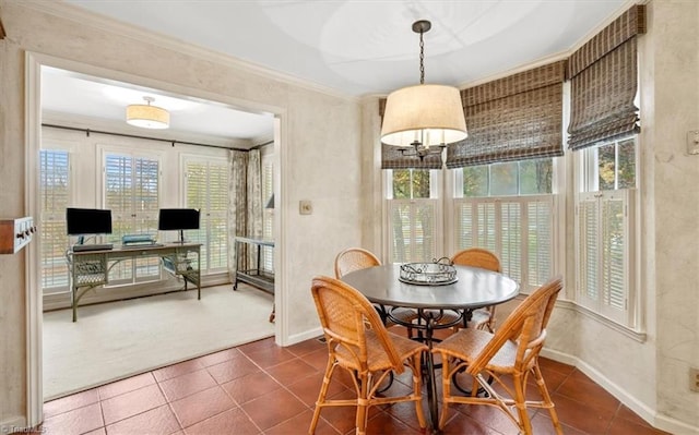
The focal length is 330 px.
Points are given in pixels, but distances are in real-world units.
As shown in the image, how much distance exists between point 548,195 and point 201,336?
346cm

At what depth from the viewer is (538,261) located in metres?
2.77

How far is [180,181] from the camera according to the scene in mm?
5125

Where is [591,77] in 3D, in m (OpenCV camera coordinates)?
(1.71, -0.99, 2.32)

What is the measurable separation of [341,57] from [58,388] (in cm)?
318

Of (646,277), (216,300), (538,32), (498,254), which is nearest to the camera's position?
(646,277)

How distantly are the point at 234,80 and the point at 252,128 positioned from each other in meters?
2.27

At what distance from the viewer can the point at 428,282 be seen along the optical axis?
202 cm

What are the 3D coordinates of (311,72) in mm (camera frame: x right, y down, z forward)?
(-340, -1311, 2953)

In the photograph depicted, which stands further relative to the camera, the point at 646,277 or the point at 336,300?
the point at 646,277

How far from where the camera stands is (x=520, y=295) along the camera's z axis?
2912 millimetres

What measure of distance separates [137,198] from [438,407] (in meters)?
4.77

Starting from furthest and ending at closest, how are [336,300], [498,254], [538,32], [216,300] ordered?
[216,300], [498,254], [538,32], [336,300]

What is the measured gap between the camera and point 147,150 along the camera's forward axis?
4.82 metres

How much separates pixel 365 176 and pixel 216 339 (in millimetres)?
2240

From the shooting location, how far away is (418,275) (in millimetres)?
2176

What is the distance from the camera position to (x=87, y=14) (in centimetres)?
203

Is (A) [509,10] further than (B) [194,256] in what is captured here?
No

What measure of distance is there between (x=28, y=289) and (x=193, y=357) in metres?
1.28

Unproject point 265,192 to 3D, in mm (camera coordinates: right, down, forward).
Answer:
(-1416, -426, 5547)

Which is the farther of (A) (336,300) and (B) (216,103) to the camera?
(B) (216,103)

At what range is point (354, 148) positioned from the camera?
11.7ft

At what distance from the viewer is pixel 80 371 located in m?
2.52
